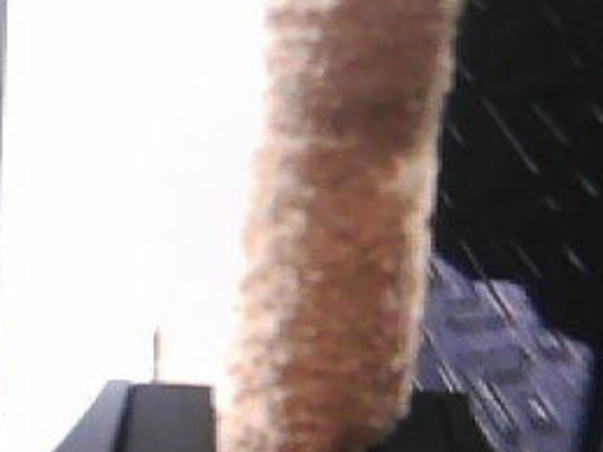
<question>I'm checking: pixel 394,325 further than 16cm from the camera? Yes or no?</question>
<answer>no</answer>
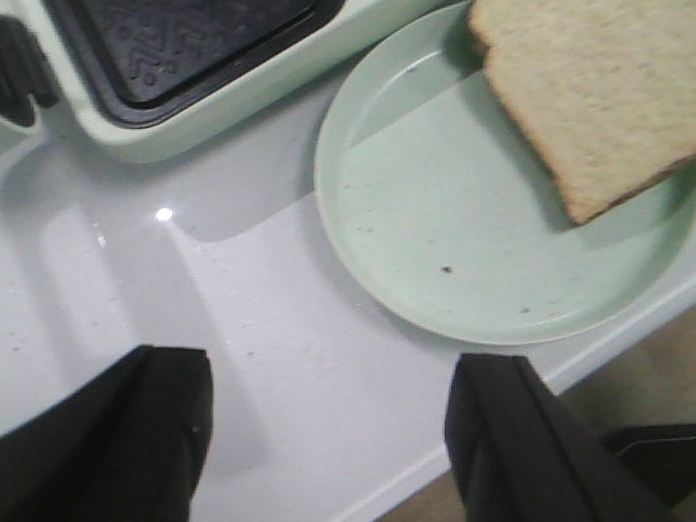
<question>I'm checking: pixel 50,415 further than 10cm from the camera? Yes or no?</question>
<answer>no</answer>
